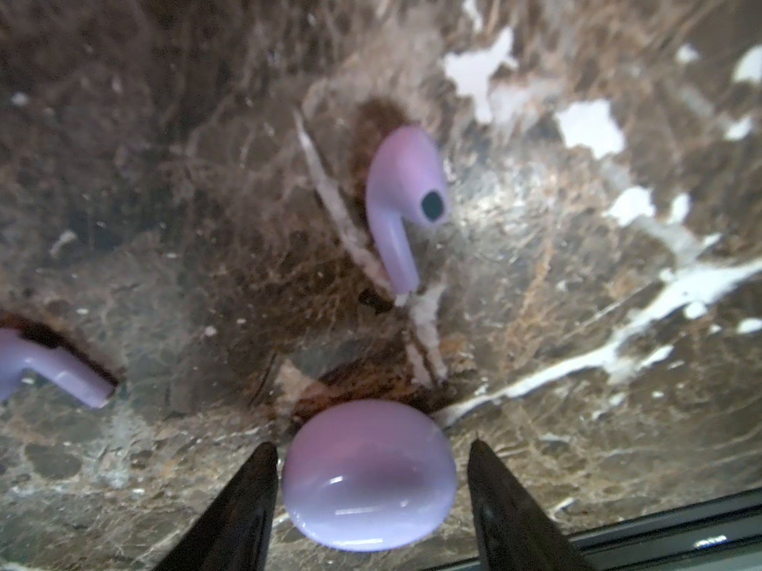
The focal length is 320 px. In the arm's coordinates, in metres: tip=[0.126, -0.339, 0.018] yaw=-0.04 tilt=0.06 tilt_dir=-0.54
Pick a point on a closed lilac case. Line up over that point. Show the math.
Closed lilac case: at (369, 475)
Where the gripper would land: (365, 461)
Offset right in the picture ≈ 0.000 m
Offset up in the picture ≈ 0.013 m (measured in the arm's xy plane; from this camera angle, the point appears below the landing spot)
Picture right, in the arm's axes = (cos(yaw), sin(yaw)) = (cos(-0.04), sin(-0.04)) = (0.999, -0.040)
Picture up, in the arm's axes = (-sin(yaw), cos(yaw)) = (0.040, 0.999)
Move = offset right × picture right + offset up × picture up = 0.000 × (0.999, -0.040) + 0.013 × (0.040, 0.999) = (0.001, 0.013) m
New position = tip + move = (0.126, -0.339) + (0.001, 0.013) = (0.127, -0.326) m
Distance to move = √(0.001² + 0.013²) = 0.013 m
Lined up to begin with (within 0.02 m)? 0.013 < 0.02, so yes
